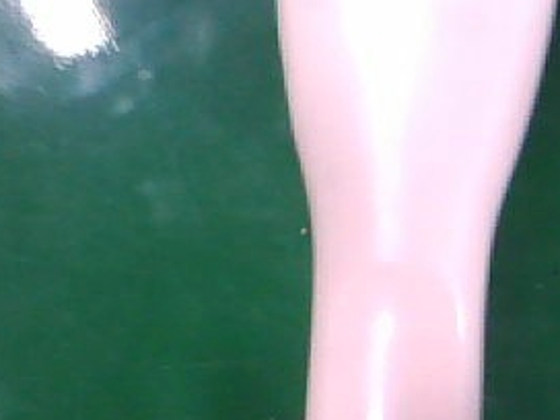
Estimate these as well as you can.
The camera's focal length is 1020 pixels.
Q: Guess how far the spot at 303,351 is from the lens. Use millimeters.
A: 206 millimeters
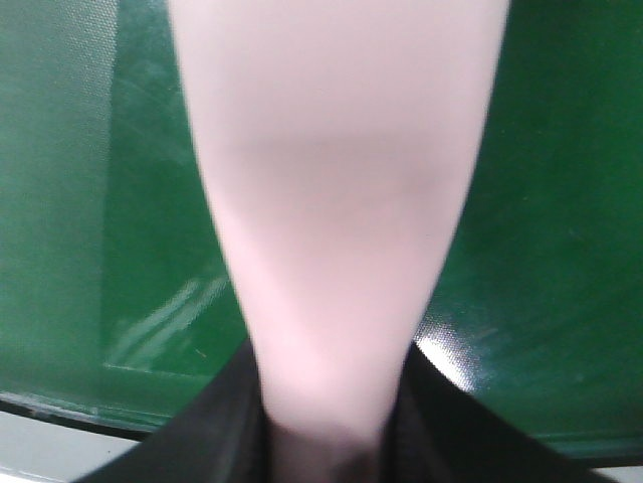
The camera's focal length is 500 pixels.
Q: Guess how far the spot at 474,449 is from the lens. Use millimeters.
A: 66 millimeters
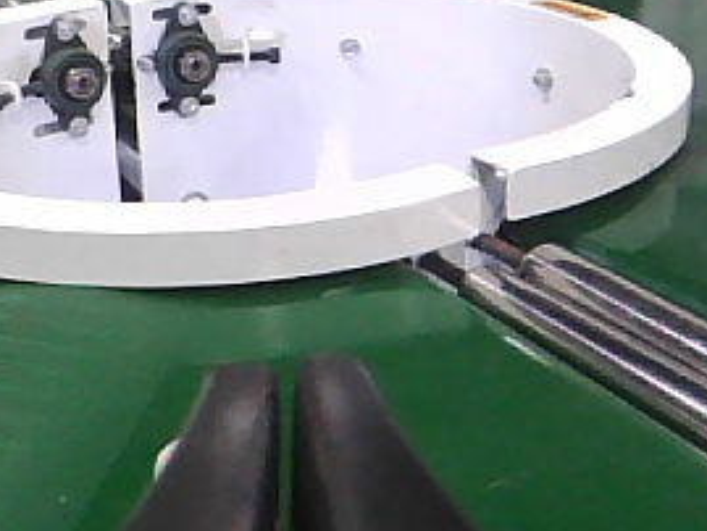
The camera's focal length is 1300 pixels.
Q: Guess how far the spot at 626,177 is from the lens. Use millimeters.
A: 806 millimeters
